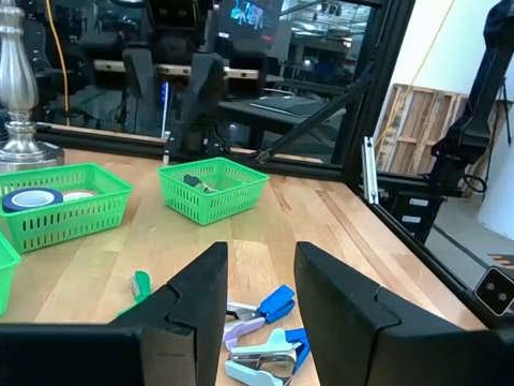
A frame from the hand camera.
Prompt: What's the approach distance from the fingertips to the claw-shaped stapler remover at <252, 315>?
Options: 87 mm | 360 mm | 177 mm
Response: 177 mm

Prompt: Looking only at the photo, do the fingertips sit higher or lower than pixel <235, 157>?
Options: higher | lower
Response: lower

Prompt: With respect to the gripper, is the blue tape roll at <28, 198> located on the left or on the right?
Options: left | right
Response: left

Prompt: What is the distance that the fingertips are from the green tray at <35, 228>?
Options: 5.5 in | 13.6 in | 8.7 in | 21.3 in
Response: 13.6 in

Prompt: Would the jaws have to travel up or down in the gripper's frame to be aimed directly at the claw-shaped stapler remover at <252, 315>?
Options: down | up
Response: down

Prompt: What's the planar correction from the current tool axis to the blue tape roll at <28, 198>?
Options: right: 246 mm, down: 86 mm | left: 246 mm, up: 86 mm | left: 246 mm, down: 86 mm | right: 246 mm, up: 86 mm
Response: left: 246 mm, down: 86 mm

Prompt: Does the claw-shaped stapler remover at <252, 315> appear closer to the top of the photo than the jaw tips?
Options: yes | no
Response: no

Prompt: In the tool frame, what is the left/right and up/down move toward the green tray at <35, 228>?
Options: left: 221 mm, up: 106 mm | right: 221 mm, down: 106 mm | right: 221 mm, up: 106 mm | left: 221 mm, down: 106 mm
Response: left: 221 mm, down: 106 mm

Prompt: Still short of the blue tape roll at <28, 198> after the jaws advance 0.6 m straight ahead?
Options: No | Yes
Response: No

